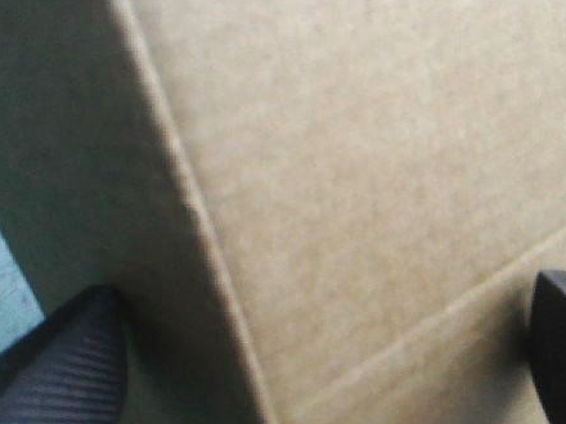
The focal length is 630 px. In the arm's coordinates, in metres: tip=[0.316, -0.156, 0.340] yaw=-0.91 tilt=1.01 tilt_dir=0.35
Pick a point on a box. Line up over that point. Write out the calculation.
Box: at (404, 112)
Going straight down, the gripper lands at: (330, 323)
Offset right in the image ≈ -0.004 m
Offset up in the image ≈ 0.024 m
Image right, in the arm's axes = (cos(yaw), sin(yaw)) = (cos(-0.91), sin(-0.91)) = (0.614, -0.790)
Image up, in the arm's axes = (-sin(yaw), cos(yaw)) = (0.790, 0.614)
Move = offset right × image right + offset up × image up = -0.004 × (0.614, -0.790) + 0.024 × (0.790, 0.614) = (0.017, 0.018) m
New position = tip + move = (0.316, -0.156) + (0.017, 0.018) = (0.333, -0.138) m
Distance to move = √(0.017² + 0.018²) = 0.025 m
Lined up before the move (within 0.02 m)? 0.025 ≥ 0.02, so no
